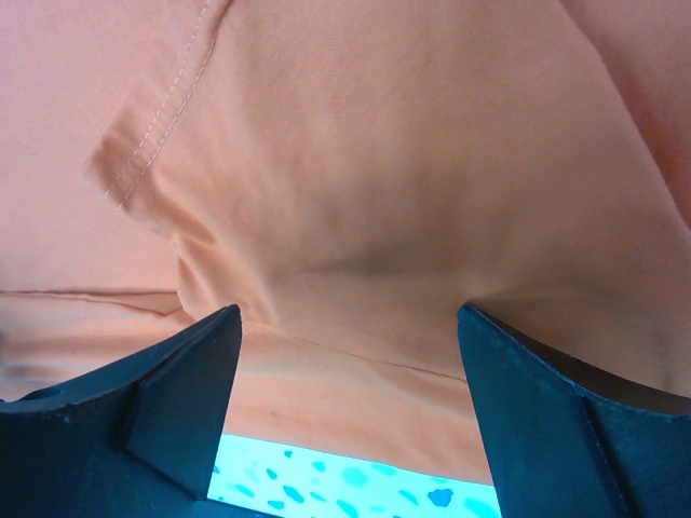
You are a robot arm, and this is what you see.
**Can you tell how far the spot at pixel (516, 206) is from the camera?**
The spot at pixel (516, 206) lies at roughly 0.120 m from the camera.

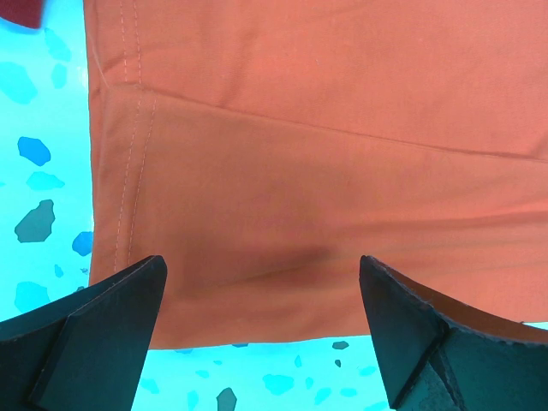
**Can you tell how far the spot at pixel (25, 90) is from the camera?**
The spot at pixel (25, 90) lies at roughly 0.155 m from the camera.

